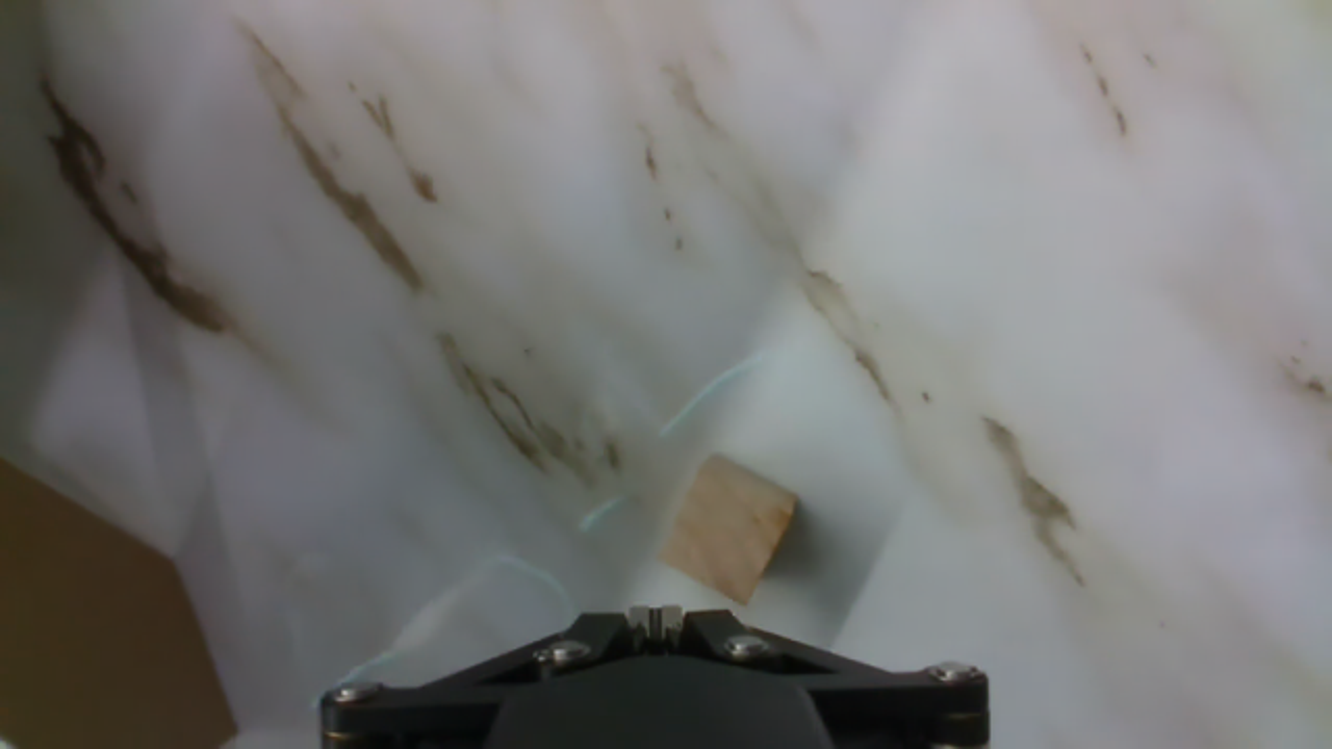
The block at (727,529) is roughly 3.0 cm across.
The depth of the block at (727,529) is 27.1 cm.
